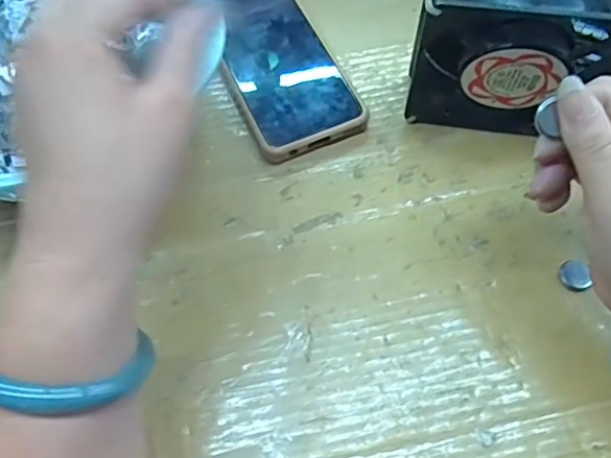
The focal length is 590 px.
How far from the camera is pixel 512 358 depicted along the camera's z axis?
342 millimetres

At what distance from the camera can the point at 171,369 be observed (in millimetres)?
341

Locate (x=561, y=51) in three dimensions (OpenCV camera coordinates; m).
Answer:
(0.144, -0.100, 0.332)

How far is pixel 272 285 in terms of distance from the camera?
36.6 cm

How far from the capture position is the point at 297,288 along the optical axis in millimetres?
364

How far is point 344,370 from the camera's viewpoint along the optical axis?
0.339 meters

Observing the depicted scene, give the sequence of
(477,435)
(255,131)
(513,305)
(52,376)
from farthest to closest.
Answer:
(255,131) → (513,305) → (477,435) → (52,376)

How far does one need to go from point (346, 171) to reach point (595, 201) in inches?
6.66

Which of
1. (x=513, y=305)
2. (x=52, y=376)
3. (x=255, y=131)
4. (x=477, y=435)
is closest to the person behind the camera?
(x=52, y=376)

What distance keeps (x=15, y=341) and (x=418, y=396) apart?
0.687ft

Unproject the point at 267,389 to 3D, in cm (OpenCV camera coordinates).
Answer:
(-2.1, 9.0, 33.6)

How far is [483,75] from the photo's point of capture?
35.5cm

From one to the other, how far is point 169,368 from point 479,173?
233 millimetres

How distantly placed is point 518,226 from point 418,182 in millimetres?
69

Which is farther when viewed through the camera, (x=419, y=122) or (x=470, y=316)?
(x=419, y=122)

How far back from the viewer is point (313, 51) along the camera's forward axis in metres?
0.431

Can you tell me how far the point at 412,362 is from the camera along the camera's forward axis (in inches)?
13.37

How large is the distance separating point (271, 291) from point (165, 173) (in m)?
0.150

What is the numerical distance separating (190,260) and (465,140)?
201 millimetres

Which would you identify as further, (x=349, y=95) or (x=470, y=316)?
(x=349, y=95)

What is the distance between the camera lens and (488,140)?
403 millimetres

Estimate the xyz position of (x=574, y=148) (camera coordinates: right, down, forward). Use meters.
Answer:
(0.122, -0.036, 0.269)

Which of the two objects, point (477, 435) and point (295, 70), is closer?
point (477, 435)
